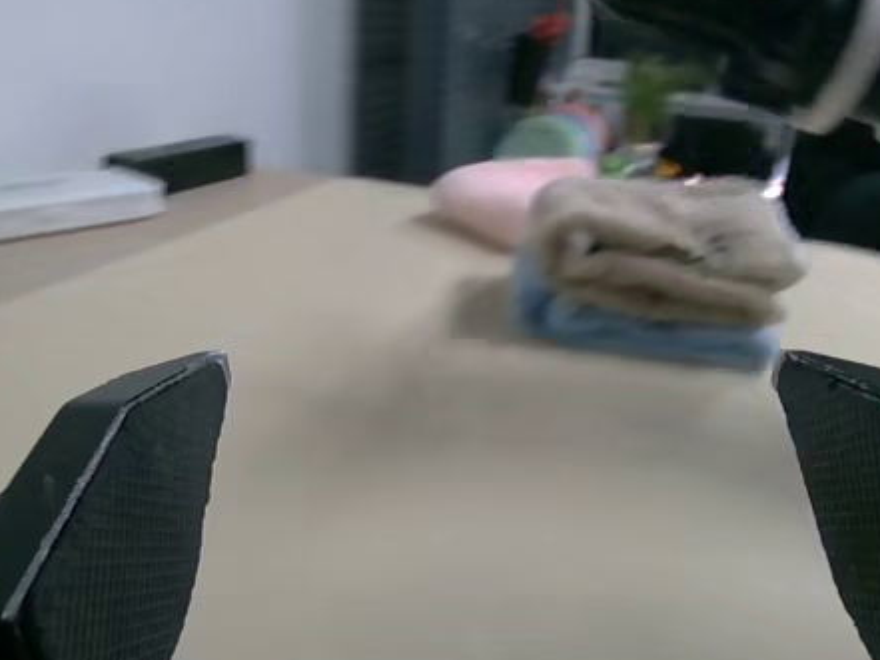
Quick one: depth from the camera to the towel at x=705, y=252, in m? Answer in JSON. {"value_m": 0.448}
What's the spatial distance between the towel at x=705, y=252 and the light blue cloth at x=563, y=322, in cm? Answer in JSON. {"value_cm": 9.0}
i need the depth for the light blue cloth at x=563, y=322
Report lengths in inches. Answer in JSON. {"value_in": 18.3}
